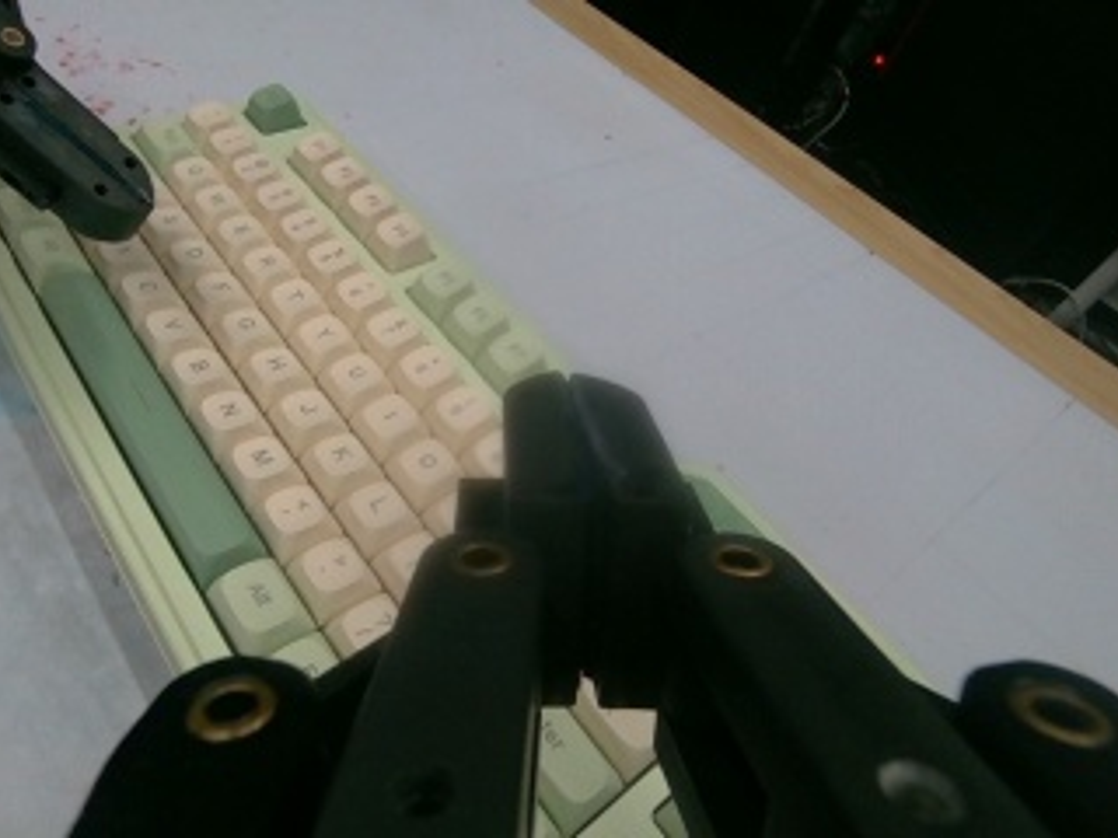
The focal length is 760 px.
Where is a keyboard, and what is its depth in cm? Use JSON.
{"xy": [274, 354], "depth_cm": 22.6}
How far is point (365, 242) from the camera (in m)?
0.272
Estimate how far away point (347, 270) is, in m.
0.252
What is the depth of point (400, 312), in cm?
24.3
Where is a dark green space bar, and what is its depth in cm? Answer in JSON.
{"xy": [204, 522], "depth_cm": 18.8}
